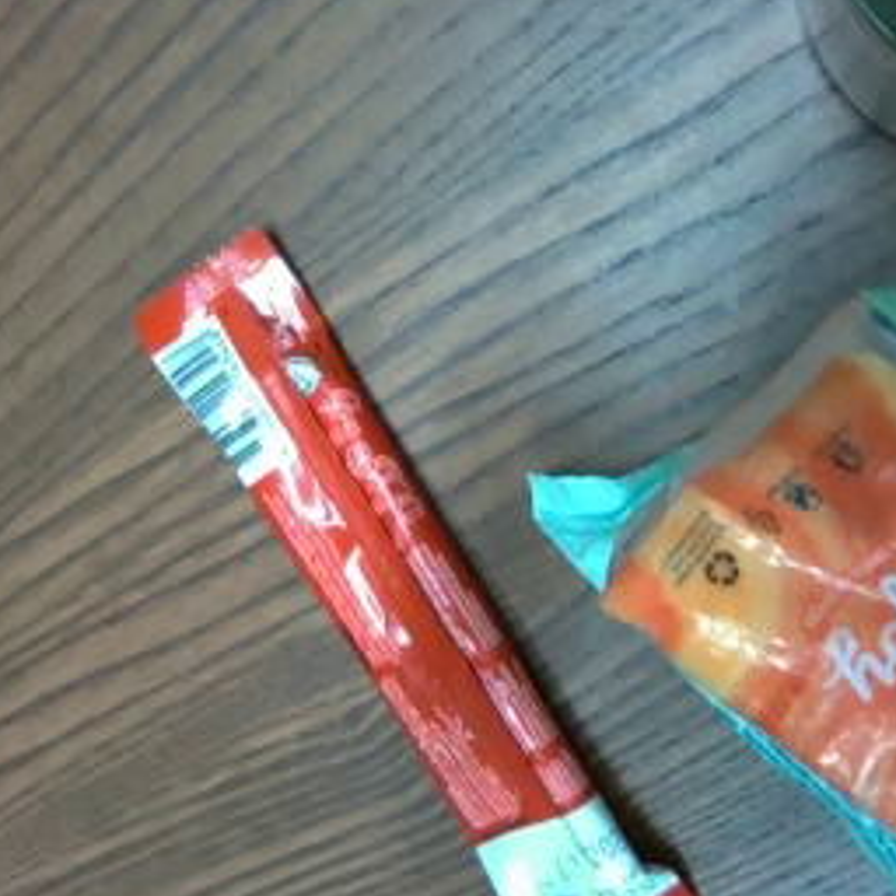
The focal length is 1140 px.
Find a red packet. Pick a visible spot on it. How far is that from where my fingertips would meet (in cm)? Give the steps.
Where the fingertips would meet: pixel (390, 853), depth ≈ 9.5 cm
Red packet: pixel (236, 334), depth ≈ 22.0 cm
Forward = object depth - fingertip depth = 22.0 - 9.5 = 12.5 cm
Right of the fingertips ≈ -3.0 cm
Down from the fingertips ≈ -5.5 cm
Straight-line distance = √(forward² + right² + down²) = √(12.5² + (-3.0)² + (-5.5)²) = 14.0 cm
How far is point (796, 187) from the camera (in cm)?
19.3
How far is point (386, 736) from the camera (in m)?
0.231
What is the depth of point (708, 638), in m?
0.154
